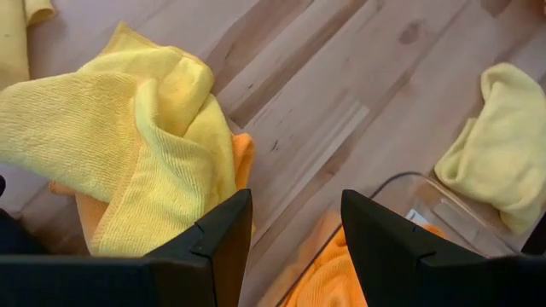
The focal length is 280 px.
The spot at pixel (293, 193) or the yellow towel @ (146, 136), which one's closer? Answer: yellow towel @ (146, 136)
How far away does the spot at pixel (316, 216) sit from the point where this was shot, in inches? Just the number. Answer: 11.3
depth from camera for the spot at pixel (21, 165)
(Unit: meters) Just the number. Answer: 0.202
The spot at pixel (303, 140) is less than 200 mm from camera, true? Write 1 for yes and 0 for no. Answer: 0
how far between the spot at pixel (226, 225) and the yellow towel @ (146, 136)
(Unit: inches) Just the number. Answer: 6.1
